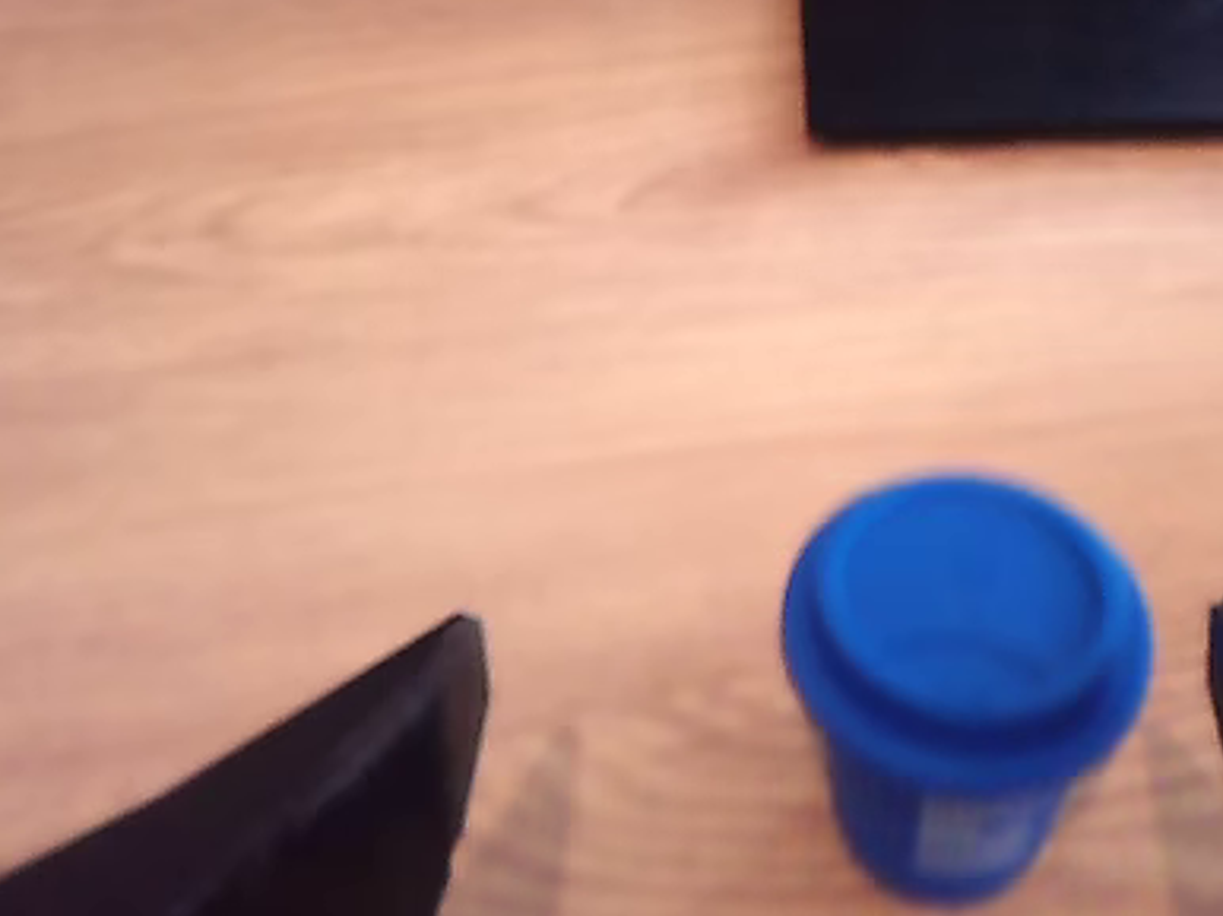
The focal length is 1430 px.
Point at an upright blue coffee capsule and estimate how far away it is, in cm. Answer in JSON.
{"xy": [964, 676], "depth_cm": 12.6}
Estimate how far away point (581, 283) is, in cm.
23.2
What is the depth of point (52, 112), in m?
0.27
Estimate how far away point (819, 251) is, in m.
0.24
